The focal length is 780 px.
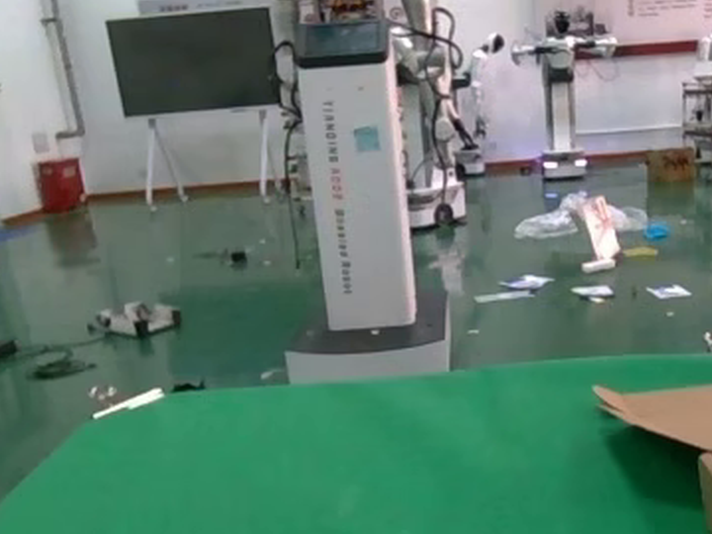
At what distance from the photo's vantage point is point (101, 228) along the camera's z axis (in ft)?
20.084

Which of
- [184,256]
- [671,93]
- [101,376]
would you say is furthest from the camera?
[671,93]

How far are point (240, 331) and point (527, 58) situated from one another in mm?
3747

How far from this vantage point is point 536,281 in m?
3.731

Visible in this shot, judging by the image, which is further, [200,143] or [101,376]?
[200,143]

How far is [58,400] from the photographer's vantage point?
2969 millimetres

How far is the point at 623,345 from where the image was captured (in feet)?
9.311

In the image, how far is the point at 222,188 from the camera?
22.066ft

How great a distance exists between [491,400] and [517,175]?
18.290 ft

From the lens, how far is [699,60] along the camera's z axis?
600.2 centimetres

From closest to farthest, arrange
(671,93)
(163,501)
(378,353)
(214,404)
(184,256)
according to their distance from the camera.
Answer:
1. (163,501)
2. (214,404)
3. (378,353)
4. (184,256)
5. (671,93)

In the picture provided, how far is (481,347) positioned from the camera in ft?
9.956

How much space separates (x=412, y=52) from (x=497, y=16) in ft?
8.806

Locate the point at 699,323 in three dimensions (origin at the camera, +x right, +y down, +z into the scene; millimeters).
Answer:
(1389, 223, 2996)

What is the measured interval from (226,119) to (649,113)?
3431 millimetres

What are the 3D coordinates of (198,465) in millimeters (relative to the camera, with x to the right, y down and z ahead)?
(-132, 168, 666)

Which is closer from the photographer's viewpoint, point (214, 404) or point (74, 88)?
point (214, 404)

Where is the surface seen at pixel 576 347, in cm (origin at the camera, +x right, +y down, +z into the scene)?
(85.8, 31.0, 293.8)

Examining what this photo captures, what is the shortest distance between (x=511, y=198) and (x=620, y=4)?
6.538 feet

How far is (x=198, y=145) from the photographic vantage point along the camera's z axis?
6.651 meters

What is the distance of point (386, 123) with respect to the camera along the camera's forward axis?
7.871ft

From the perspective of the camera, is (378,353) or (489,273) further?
(489,273)

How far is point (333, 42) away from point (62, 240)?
4020mm
